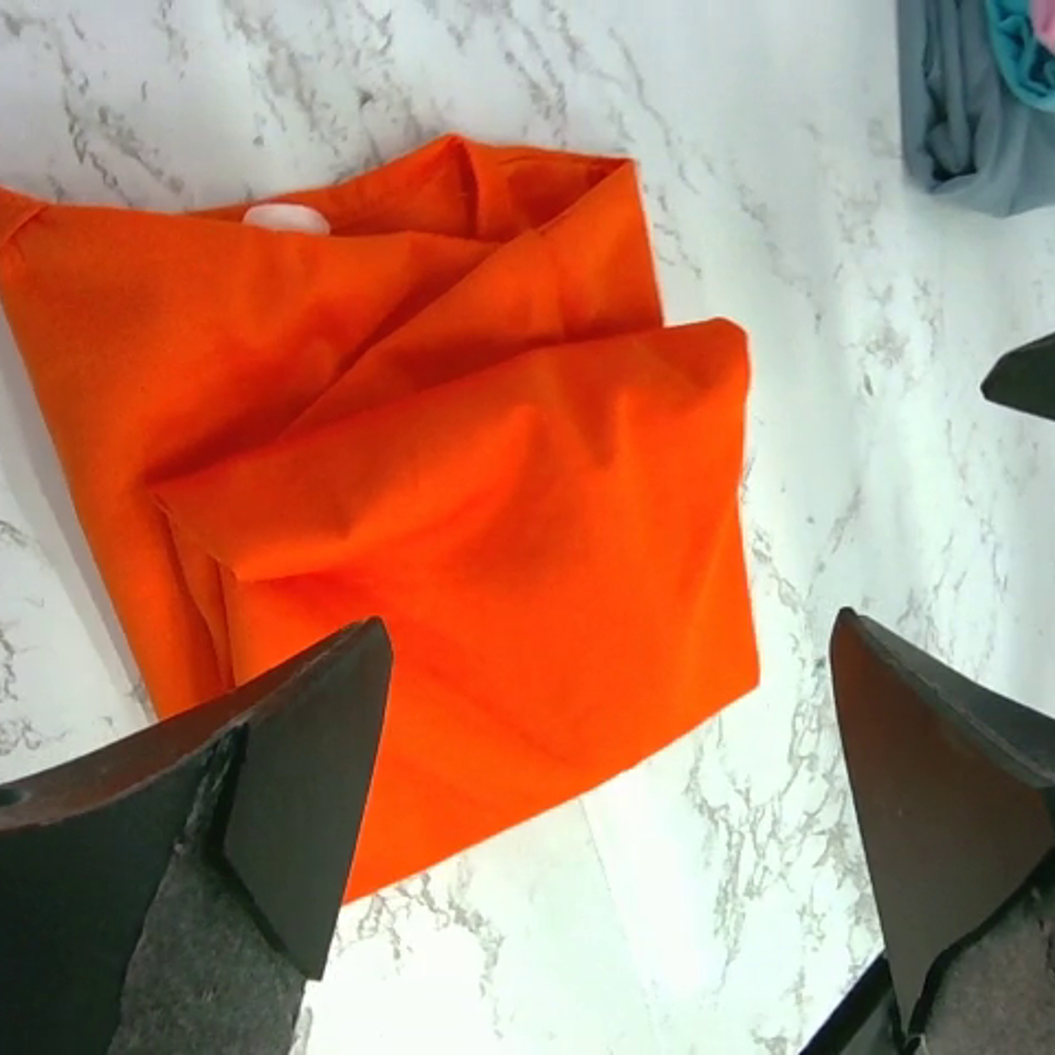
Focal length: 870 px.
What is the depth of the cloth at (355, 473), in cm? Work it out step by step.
Physical span ≈ 21.2 cm
Opposite edges: (99, 566), (742, 334)
Apparent span = √((742 − 99)² + (566 − 334)²) = 684 px
Depth = focal length × physical span ÷ apparent span = 870 × 21.2 ÷ 684 = 27.0 cm
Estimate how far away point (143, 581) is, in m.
0.222
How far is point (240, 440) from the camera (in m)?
0.237
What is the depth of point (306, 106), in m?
0.248
